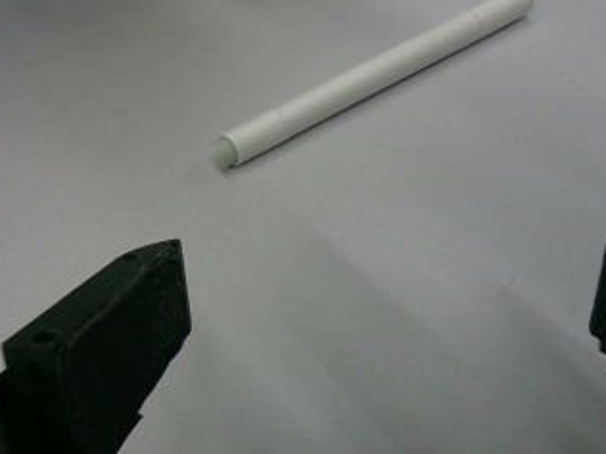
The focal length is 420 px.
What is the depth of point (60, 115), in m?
0.188
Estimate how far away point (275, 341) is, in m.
0.124
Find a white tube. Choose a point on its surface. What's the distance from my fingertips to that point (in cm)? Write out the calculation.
Where the fingertips would meet: at (383, 248), depth ≈ 11.2 cm
White tube: at (279, 123), depth ≈ 15.5 cm
Ahead = object depth - fingertip depth = 15.5 - 11.2 = 4.3 cm
Right of the fingertips ≈ -3.5 cm
Down from the fingertips ≈ -4.4 cm
Distance = sqrt(ahead^2 + right^2 + down^2) = sqrt(4.3^2 + (-3.5)^2 + (-4.4)^2) = 7.1 cm
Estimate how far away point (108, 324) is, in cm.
6.4
